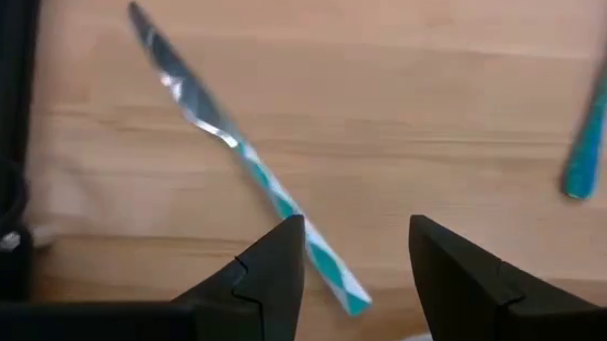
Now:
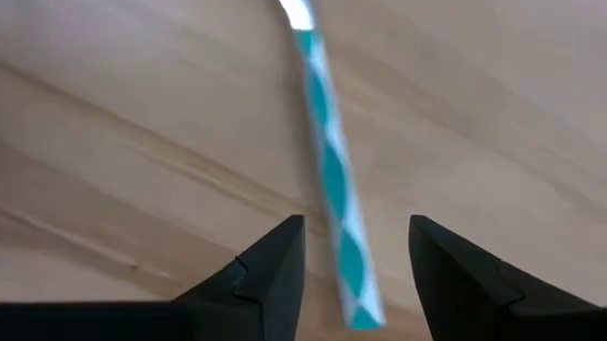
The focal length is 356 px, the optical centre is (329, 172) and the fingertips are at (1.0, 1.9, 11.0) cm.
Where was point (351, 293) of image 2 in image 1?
[336, 286]
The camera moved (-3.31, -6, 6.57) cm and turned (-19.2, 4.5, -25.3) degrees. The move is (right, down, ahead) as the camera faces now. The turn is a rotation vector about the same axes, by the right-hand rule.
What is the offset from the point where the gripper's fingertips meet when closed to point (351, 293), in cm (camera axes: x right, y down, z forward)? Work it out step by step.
In image 1: (336, 286)
Lens distortion: small
Corrected for the turn = (336, 286) rotated by (19.2, -4.5, 25.3) degrees = (287, 153)
Parallax in y = 153 - 293 = -140 px
Pixels from centre = 153 - 172 = -19 px
Depth = (focal length × move down - pixels from centre × move ahead) / parallax = (356 × (-6) - (-19) × 6.57) / (-140) = (-2136 - (-124.83)) / (-140) = -2011.17 / (-140) = 14.4 cm
Right of the camera = (x - centre x) × depth / focal length = (351 - 329) × 14.4 / 356 = 0.9 cm
Down from the camera = (y - centre y) × depth / focal length = (293 - 172) × 14.4 / 356 = 4.9 cm
From the fingertips = (right, down, depth) - fingertips = (0.9, 4.9, 14.4) - (1.0, 1.9, 11.0) = (-0.1, 3.0, 3.4) cm
Would closing now pinch that exact spot? no
